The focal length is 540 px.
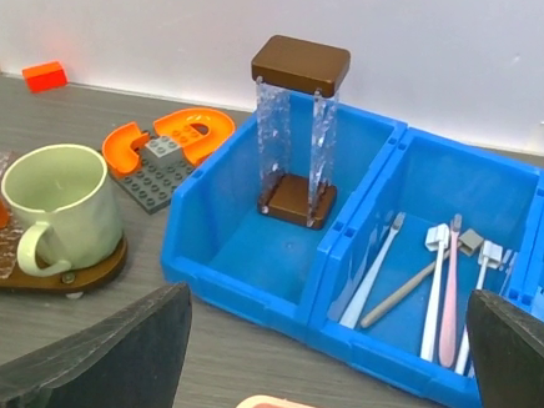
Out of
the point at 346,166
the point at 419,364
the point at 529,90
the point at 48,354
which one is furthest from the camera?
the point at 529,90

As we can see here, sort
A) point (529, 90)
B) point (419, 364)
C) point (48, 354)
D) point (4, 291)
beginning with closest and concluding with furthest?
point (48, 354) → point (419, 364) → point (4, 291) → point (529, 90)

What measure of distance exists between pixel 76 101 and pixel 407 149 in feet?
1.585

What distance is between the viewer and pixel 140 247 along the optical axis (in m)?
0.591

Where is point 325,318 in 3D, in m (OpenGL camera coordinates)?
(0.045, -0.097, -0.448)

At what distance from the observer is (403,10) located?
655mm

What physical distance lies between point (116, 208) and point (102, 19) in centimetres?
35.4

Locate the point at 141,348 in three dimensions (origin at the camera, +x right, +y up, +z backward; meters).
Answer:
(-0.027, -0.031, -0.116)

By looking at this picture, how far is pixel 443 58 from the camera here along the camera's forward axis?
680 mm

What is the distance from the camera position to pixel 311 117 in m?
0.576

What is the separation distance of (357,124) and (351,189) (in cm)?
8.9

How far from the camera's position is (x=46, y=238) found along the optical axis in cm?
48.6

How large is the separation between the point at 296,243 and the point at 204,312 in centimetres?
12.6

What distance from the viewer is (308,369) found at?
48.3 cm

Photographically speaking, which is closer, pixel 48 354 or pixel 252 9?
pixel 48 354

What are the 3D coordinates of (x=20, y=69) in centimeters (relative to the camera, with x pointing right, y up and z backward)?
(-36.9, 19.8, -85.7)

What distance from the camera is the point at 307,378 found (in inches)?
18.75

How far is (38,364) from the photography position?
93 mm

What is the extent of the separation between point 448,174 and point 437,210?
0.053m

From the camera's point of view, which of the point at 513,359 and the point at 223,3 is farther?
the point at 223,3

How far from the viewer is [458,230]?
1.883ft

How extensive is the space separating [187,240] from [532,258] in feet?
1.012

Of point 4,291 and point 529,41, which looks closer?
point 4,291
